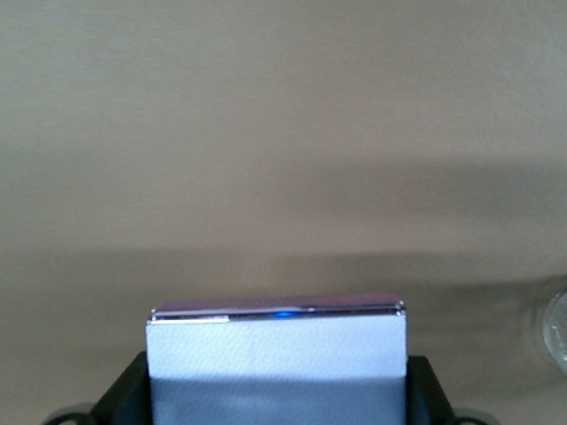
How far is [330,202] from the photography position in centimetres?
25.0

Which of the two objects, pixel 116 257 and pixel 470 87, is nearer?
pixel 470 87

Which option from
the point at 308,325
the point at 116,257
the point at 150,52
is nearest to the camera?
the point at 308,325

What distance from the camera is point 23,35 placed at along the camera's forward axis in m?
0.235

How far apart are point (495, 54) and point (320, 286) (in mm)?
154

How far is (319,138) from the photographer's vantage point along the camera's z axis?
24.3 centimetres

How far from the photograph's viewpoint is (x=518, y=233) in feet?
0.828

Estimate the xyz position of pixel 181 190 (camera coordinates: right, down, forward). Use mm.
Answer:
(-53, -12, 250)

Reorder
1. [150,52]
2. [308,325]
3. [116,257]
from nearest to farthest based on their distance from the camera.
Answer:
[308,325] → [150,52] → [116,257]

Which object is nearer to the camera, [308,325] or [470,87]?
[308,325]

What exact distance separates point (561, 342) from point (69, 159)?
11.57 inches

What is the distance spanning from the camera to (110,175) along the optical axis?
24.9 centimetres

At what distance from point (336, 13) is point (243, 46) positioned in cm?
4.9

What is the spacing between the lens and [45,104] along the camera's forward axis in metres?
0.242

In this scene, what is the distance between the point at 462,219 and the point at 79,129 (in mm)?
207

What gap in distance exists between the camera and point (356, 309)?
0.447 ft

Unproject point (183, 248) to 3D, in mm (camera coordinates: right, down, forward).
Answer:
(-53, 19, 257)

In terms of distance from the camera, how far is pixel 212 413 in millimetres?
140

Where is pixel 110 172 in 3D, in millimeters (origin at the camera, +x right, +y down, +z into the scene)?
(-89, -21, 249)

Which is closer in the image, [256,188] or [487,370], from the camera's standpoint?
[256,188]

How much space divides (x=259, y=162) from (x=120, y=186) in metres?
0.074

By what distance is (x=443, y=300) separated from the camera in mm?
261

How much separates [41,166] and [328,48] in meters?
0.159
